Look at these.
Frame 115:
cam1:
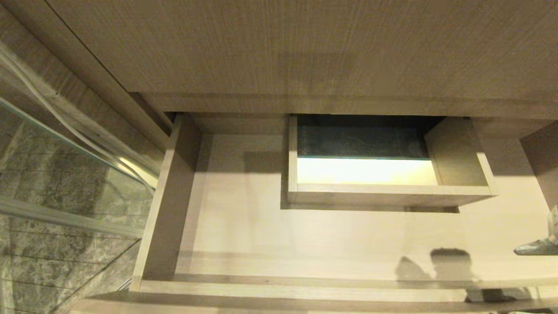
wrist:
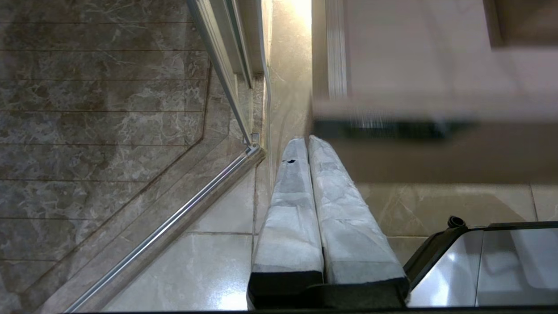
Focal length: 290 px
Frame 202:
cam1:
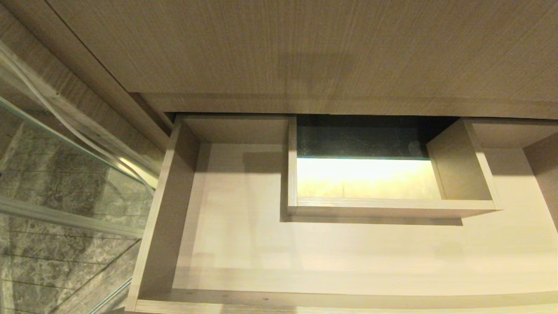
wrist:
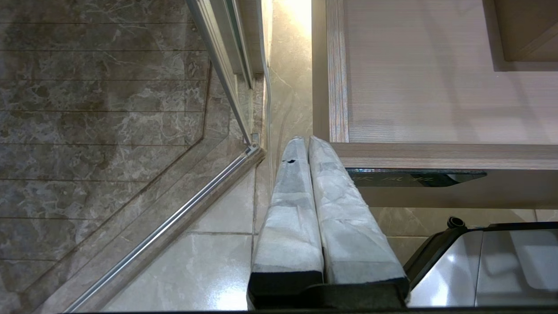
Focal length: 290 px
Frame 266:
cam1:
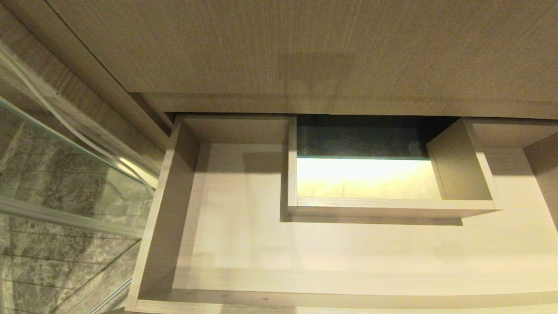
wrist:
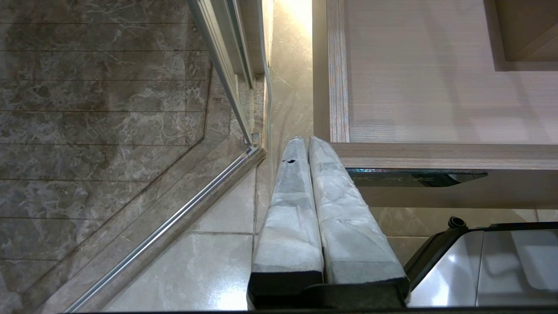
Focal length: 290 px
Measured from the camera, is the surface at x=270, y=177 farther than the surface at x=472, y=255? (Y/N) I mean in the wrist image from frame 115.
Y
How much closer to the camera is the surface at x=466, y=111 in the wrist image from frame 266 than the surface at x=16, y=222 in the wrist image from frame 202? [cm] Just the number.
16.5
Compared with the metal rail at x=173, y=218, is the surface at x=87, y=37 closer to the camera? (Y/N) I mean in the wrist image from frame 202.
N
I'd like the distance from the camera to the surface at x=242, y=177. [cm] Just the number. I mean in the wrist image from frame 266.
55.7
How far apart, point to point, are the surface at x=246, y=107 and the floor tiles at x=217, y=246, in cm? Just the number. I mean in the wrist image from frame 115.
26.4
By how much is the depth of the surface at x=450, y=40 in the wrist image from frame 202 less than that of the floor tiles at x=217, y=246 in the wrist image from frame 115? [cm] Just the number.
14.9
